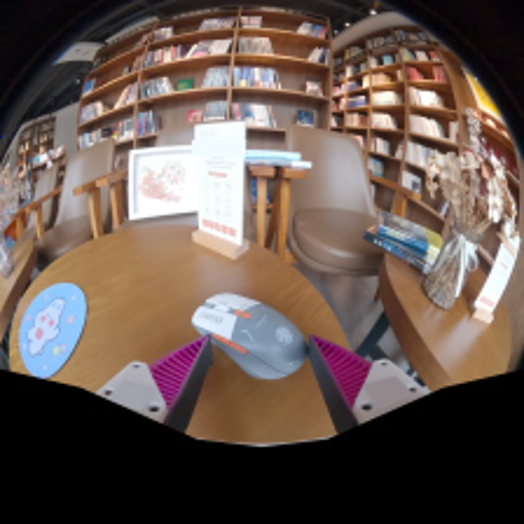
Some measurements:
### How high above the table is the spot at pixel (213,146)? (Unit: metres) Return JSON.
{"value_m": 0.175}

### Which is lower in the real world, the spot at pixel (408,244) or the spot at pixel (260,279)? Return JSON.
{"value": "spot at pixel (260,279)"}

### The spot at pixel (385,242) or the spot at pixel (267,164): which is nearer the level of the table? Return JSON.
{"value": "spot at pixel (385,242)"}

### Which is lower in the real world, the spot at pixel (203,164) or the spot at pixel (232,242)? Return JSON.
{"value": "spot at pixel (232,242)"}

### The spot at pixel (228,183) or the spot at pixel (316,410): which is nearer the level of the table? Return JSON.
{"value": "spot at pixel (316,410)"}

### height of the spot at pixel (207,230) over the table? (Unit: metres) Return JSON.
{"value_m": 0.023}

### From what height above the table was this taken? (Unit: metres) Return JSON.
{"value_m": 0.188}

